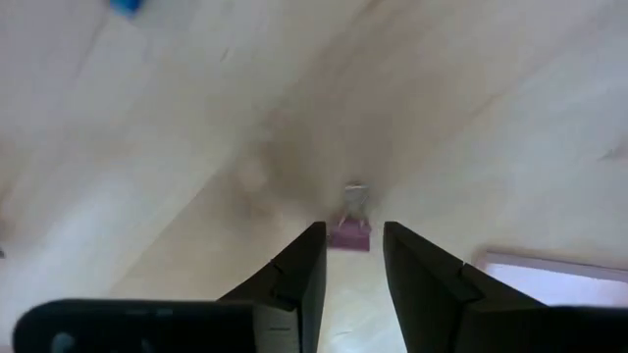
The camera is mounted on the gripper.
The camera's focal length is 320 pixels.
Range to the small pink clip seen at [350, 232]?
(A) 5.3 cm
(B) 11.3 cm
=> (B)
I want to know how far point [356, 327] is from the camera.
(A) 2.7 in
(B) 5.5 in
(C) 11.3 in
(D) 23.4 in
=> (B)
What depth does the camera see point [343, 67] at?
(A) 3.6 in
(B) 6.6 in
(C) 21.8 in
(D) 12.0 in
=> (A)
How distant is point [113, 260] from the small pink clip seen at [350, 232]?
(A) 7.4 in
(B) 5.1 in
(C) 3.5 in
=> (C)
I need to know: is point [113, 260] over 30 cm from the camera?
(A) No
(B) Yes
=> (A)
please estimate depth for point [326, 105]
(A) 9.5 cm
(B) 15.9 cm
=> (A)
